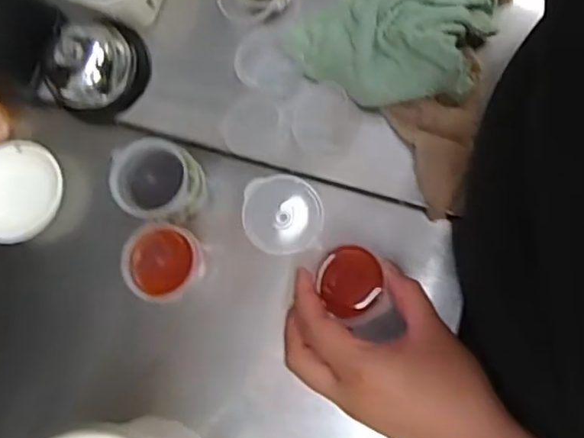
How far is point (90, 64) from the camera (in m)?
0.44
